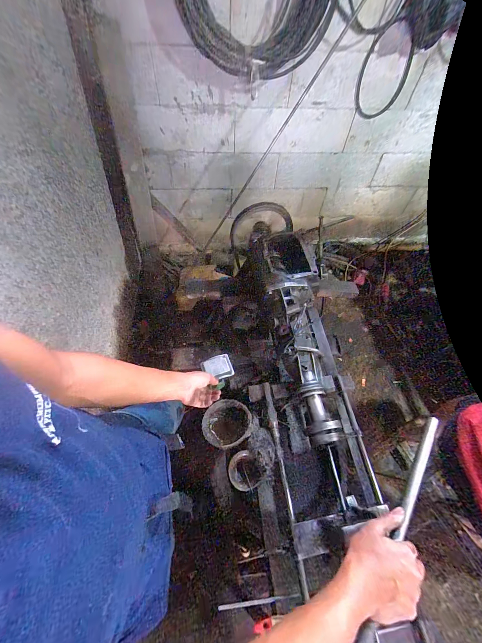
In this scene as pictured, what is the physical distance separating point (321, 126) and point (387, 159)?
18.34 inches

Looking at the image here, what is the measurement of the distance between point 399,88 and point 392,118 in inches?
4.48

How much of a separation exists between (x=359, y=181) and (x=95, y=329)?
1.621 meters

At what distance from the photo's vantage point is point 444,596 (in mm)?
1058

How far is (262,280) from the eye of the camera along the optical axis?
869mm

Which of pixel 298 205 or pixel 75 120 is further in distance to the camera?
pixel 298 205

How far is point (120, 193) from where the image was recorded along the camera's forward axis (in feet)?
4.561

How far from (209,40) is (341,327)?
143.6 centimetres

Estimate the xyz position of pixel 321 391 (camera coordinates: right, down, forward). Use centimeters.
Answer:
(19.5, 17.1, 64.0)

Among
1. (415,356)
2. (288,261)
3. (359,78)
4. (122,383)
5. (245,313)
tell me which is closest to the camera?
(122,383)

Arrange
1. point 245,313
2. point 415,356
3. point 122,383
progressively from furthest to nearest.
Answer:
point 415,356 > point 245,313 > point 122,383

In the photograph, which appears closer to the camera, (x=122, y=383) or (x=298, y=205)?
(x=122, y=383)

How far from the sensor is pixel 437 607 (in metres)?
1.047

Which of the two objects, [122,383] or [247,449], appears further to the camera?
[247,449]

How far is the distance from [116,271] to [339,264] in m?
1.404

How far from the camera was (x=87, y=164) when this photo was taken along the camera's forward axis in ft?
3.596

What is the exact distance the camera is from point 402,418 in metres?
1.323

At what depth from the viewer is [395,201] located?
1680mm

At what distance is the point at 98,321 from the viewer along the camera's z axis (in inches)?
45.81

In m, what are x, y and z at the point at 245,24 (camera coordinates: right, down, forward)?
(0.018, -1.066, 0.948)

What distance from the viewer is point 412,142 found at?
55.28 inches

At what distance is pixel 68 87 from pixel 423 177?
1799 mm

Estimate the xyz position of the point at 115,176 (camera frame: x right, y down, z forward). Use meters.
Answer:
(-0.639, -0.739, 1.341)
